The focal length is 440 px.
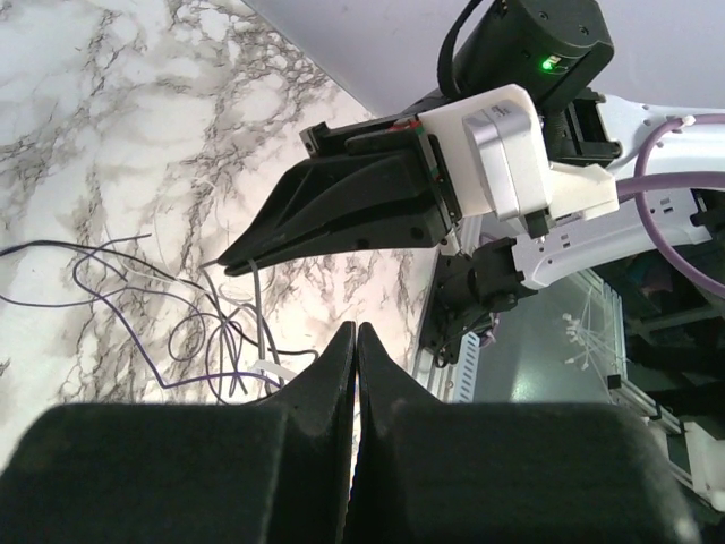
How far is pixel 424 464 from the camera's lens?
3.1cm

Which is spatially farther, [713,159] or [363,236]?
[713,159]

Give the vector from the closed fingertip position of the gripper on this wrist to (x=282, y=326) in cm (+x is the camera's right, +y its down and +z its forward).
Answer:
(-8.4, 4.3, 35.5)

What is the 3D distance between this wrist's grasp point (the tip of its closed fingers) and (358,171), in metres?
0.106

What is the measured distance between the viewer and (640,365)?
113.53 inches

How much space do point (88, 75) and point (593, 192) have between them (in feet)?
1.670

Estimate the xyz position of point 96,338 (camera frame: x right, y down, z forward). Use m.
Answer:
(-0.236, 0.058, 0.392)

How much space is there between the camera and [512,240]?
566 millimetres

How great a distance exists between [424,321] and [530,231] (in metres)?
0.450

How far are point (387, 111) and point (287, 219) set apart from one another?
615 mm

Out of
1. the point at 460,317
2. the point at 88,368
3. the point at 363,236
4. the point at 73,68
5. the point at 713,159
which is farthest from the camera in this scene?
the point at 460,317

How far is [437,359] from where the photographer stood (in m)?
0.634

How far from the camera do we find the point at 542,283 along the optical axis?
0.551m

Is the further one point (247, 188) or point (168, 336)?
point (247, 188)

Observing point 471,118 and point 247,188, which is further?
point 247,188

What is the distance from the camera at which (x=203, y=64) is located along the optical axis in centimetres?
56.3

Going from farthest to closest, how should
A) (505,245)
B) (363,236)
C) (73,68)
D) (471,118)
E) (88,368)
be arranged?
(505,245), (73,68), (88,368), (363,236), (471,118)

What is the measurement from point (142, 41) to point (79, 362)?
0.380 m

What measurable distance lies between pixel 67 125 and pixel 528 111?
452mm

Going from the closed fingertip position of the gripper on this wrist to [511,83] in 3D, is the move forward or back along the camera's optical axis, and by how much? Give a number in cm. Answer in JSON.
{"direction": "forward", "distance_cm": 8.6}

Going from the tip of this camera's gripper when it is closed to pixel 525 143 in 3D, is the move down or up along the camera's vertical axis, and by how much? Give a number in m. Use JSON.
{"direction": "up", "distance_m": 0.069}

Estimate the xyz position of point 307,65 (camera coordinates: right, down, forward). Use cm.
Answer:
(-8.4, -32.1, 68.0)

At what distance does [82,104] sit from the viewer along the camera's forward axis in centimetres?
45.3

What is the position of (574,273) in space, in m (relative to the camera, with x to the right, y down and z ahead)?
(0.469, 0.000, 0.975)

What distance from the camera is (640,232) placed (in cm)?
46.4

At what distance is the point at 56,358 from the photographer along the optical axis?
369mm

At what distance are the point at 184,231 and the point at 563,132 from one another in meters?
0.379
